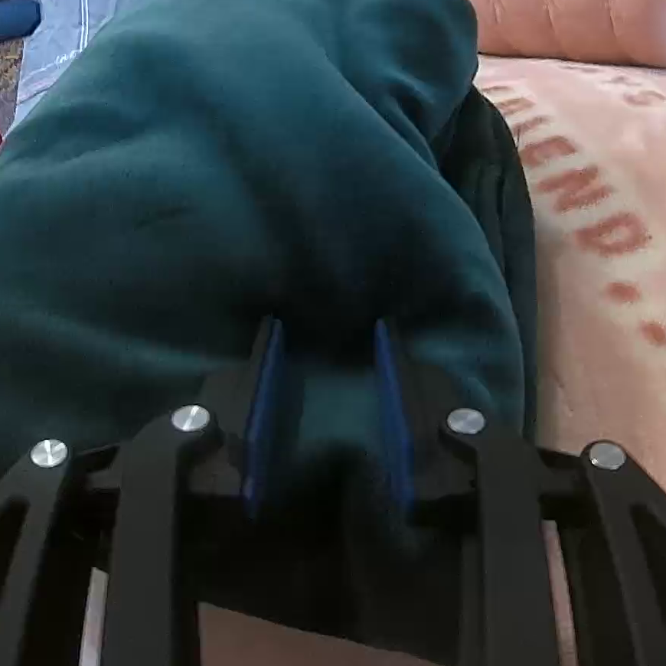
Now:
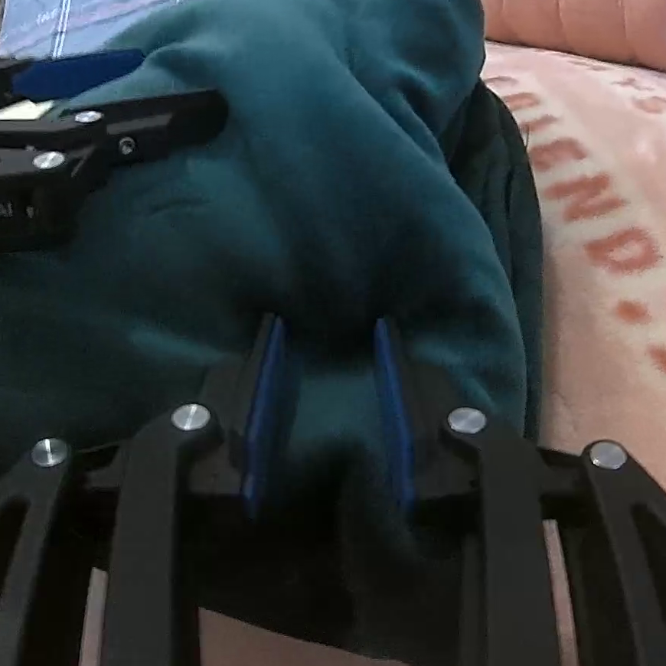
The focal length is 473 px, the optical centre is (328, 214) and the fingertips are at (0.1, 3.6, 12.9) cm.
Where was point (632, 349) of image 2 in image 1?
[624, 326]
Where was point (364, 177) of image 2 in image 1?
[358, 180]
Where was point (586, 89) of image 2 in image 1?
[576, 90]
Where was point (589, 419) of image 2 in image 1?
[583, 396]
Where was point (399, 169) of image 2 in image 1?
[393, 171]
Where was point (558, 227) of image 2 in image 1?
[549, 218]
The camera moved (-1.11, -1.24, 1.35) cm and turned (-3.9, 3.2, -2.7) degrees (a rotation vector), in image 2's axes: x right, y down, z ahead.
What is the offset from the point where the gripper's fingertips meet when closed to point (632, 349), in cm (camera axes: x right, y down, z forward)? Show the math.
Match in image 1: (624, 326)
Lens distortion: too large to triangulate
Depth by eye ≈ 13.6 cm
Right of the camera ≈ 10.7 cm
Down from the camera ≈ 4.7 cm
From the fingertips = (right, down, depth) − fingertips = (10.7, 4.7, 13.6) − (0.1, 3.6, 12.9) = (10.6, 1.1, 0.7) cm
If I closed now, would that point be between the fingertips? no
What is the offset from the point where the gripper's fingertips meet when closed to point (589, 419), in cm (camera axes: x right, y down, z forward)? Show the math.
Match in image 1: (583, 396)
Lens distortion: too large to triangulate
Depth by eye ≈ 12.6 cm
Right of the camera ≈ 8.5 cm
Down from the camera ≈ 6.7 cm
From the fingertips = (right, down, depth) − fingertips = (8.5, 6.7, 12.6) − (0.1, 3.6, 12.9) = (8.4, 3.1, -0.3) cm
If I closed now, would that point be between the fingertips? no
